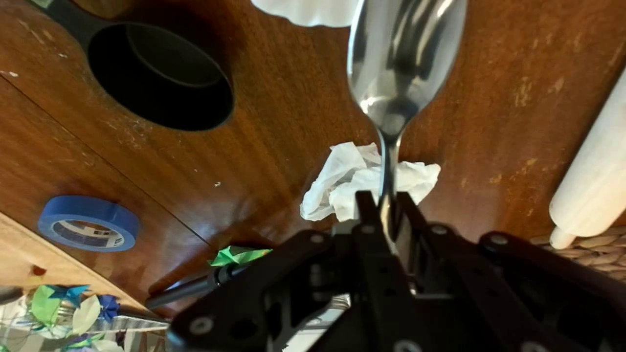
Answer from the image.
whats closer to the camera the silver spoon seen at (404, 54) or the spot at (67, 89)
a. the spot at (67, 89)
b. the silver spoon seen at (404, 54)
b

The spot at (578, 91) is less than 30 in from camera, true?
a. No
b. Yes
b

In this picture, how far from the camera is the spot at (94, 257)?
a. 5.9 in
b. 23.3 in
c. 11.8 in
b

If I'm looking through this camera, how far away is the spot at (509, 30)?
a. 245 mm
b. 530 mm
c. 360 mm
a

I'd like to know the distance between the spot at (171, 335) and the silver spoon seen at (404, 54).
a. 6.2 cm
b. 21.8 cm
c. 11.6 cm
c

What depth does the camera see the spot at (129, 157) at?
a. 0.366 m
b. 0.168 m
a

